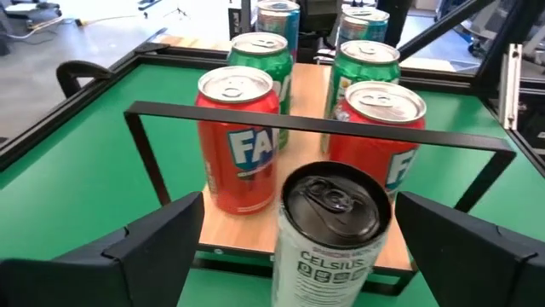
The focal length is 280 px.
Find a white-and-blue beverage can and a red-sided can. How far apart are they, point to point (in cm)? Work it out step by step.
White-and-blue beverage can: pixel (277, 24), depth ≈ 31.8 cm
Red-sided can: pixel (239, 146), depth ≈ 19.5 cm
Gap in the image plane ≈ 14.8 cm
Depth gap = 31.8 - 19.5 = 12.3 cm
Straight-line distance = sqrt(gap in the image plane^2 + depth gap^2) = sqrt(14.8^2 + 12.3^2) = 19.2 cm
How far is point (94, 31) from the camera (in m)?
2.957
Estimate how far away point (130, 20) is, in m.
3.339
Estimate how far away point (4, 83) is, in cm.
202.6
